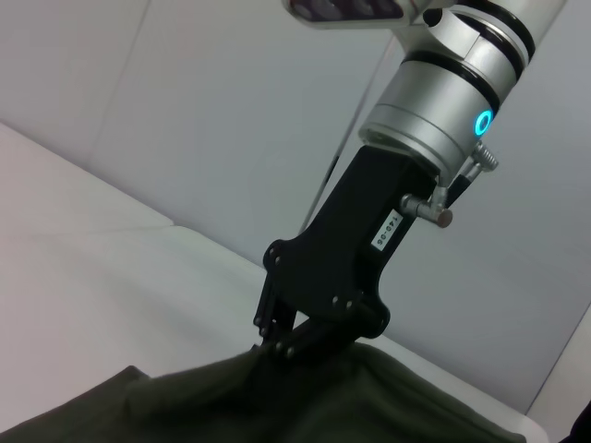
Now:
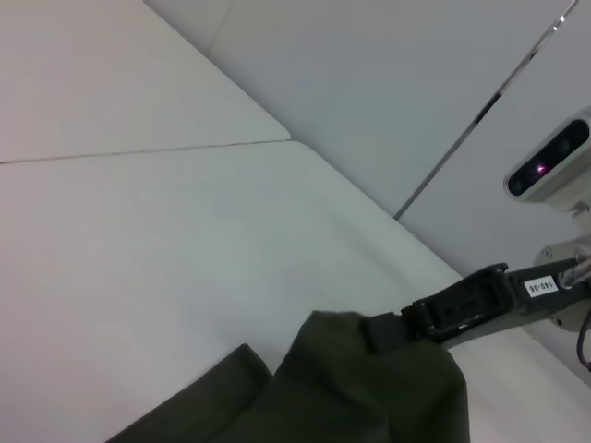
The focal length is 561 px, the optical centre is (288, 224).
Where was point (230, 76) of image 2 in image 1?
[110, 182]
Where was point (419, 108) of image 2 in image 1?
[279, 178]
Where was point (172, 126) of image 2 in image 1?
[53, 220]
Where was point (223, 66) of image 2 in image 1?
[103, 176]
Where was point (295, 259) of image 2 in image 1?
[181, 308]
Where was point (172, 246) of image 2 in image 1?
[56, 303]
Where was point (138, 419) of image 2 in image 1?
[29, 420]
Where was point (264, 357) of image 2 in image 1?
[151, 375]
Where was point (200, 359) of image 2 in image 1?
[88, 378]
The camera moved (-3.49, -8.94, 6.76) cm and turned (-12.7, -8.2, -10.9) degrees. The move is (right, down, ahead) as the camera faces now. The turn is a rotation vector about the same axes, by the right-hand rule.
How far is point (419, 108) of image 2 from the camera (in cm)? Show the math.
In image 1: (279, 178)
Lens distortion: small
With the camera's turn undone = (279, 178) rotated by (12.7, 8.2, 10.9) degrees = (383, 55)
Disparity in y = 55 - 108 = -53 px
Pixels from centre = 55 - 224 = -169 px
Depth = (focal length * move down - pixels from centre * move ahead) / disparity = (561 * (-8.94) - (-169) * 6.76) / (-53) = (-5015.34 - (-1142.44)) / (-53) = -3872.9 / (-53) = 73.1 cm
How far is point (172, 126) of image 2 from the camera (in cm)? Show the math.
In image 1: (53, 220)
Lens distortion: small
With the camera's turn undone = (53, 220) rotated by (12.7, 8.2, 10.9) degrees = (153, 60)
Disparity in y = 60 - 126 = -66 px
Pixels from centre = 60 - 224 = -164 px
Depth = (focal length * move down - pixels from centre * move ahead) / disparity = (561 * (-8.94) - (-164) * 6.76) / (-66) = (-5015.34 - (-1108.64)) / (-66) = -3906.7 / (-66) = 59.2 cm
